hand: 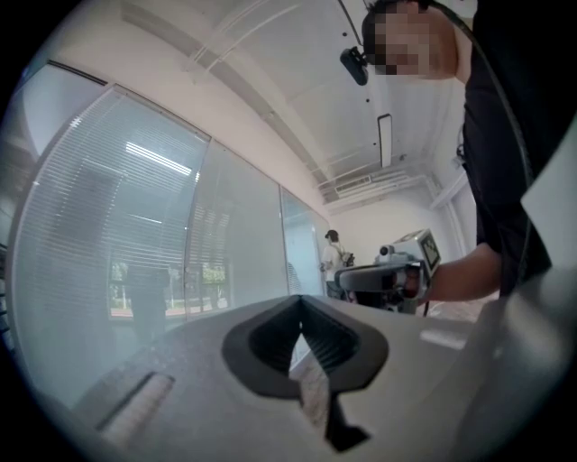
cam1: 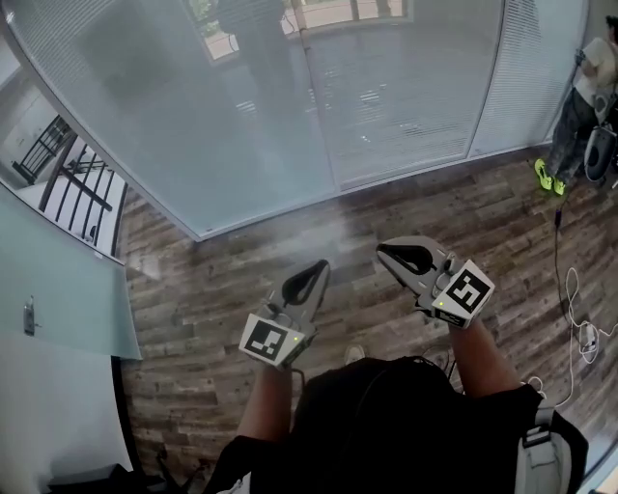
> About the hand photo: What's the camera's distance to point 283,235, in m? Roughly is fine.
1.6 m.
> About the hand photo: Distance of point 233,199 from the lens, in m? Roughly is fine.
1.1 m.
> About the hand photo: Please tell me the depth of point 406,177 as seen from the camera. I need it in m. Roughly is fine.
2.3 m.
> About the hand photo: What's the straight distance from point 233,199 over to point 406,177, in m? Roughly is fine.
3.3 m.
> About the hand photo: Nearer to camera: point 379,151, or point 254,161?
Point 254,161.
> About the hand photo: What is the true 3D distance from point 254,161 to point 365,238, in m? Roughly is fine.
2.8 m.
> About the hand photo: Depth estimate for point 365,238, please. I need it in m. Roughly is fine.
2.9 m.
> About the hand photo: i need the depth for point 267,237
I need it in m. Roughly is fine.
1.3 m.
